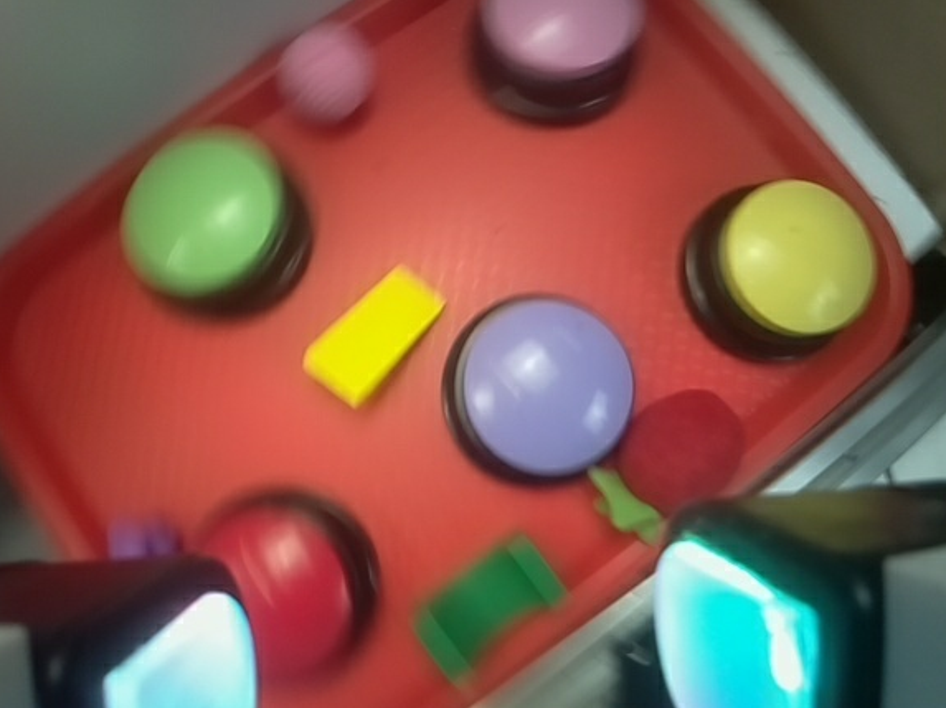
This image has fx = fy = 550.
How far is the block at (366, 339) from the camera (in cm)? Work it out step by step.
Actual size ~ 6.7 cm
Edges: (326, 387), (418, 279)
Apparent size = sqrt((418 - 326)**2 + (387 - 279)**2) = 142 px
Distance from the camera = focal length * actual size / apparent size = 550 * 6.7 / 142 = 26.0 cm
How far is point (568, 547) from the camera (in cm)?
25.3
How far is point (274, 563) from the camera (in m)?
0.229
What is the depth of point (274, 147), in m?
0.275
